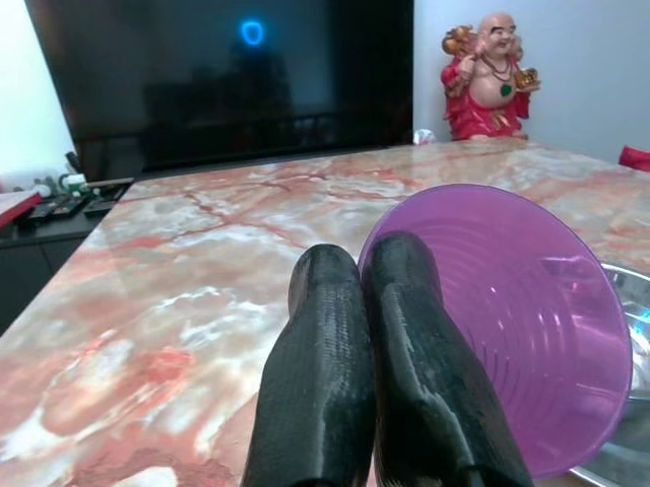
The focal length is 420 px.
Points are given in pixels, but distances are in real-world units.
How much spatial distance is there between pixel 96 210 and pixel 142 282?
0.863 metres

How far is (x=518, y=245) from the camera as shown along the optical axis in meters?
0.131

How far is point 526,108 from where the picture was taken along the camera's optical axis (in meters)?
1.388

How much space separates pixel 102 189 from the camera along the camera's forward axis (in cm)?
128.9

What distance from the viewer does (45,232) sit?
41.45 inches

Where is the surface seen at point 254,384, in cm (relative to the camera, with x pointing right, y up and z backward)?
(-5.2, -10.3, -29.4)

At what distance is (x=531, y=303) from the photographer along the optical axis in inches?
5.18

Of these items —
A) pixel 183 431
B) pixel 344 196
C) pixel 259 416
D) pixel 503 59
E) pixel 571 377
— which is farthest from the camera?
pixel 503 59

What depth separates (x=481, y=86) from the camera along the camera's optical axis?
1.304 meters

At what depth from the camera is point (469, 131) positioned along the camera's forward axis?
1347mm

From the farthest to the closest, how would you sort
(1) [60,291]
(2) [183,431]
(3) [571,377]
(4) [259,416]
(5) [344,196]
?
(5) [344,196], (1) [60,291], (2) [183,431], (3) [571,377], (4) [259,416]

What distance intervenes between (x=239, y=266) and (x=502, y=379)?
1.219 ft

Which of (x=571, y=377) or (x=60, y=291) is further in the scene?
(x=60, y=291)

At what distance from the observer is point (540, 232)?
0.419 ft

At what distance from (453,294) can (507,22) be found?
1.424m

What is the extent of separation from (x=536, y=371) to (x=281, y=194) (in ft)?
1.992

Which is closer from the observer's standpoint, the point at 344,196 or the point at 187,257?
the point at 187,257

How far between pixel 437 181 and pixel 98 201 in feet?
3.401

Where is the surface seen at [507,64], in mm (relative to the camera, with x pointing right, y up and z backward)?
(590, 578, -1317)

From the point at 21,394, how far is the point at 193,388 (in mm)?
134

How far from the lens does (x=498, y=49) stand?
129.5cm

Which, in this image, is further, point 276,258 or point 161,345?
point 276,258

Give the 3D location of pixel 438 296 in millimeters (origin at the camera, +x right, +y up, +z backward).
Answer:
(23, -11, -83)
